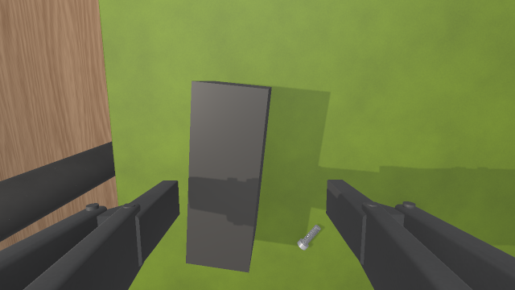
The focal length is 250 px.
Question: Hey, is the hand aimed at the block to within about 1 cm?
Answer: nope

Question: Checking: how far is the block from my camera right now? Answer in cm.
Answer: 16 cm

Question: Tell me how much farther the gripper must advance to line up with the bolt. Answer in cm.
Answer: 6 cm

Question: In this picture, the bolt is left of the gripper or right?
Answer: right

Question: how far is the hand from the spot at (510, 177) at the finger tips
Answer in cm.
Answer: 21 cm

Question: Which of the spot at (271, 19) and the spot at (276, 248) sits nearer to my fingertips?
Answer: the spot at (276, 248)

